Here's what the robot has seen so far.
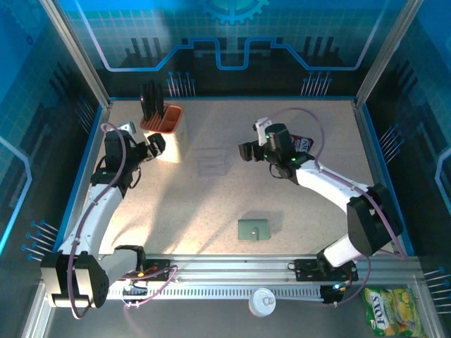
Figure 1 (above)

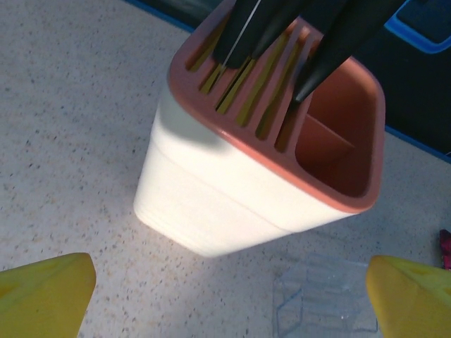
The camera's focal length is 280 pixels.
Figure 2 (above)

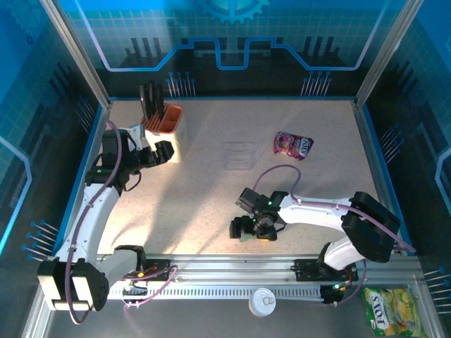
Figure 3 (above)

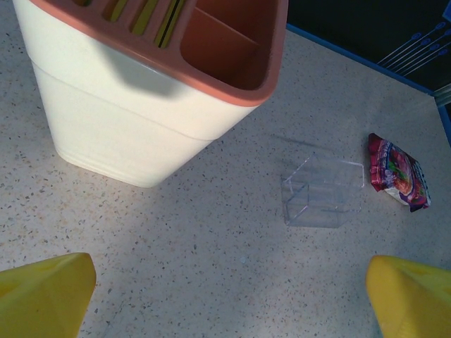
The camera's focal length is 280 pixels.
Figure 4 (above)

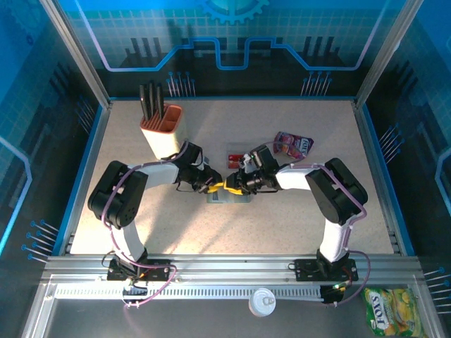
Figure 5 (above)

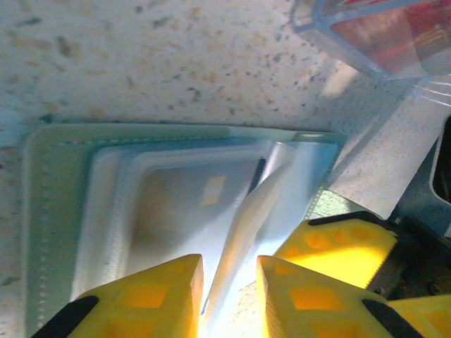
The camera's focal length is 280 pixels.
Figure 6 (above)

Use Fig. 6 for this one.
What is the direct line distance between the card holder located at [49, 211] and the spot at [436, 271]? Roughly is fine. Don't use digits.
sixteen centimetres

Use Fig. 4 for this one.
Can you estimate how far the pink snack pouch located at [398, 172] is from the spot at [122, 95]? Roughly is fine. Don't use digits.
forty-eight centimetres

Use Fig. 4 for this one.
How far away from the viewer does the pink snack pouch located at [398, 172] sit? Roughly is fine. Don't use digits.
forty-seven centimetres

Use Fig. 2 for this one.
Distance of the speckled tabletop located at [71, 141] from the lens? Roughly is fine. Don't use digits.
thirty centimetres

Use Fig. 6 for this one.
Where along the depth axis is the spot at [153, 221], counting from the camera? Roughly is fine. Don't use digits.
eight centimetres

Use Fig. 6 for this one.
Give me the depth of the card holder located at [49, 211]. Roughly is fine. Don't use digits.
seven centimetres

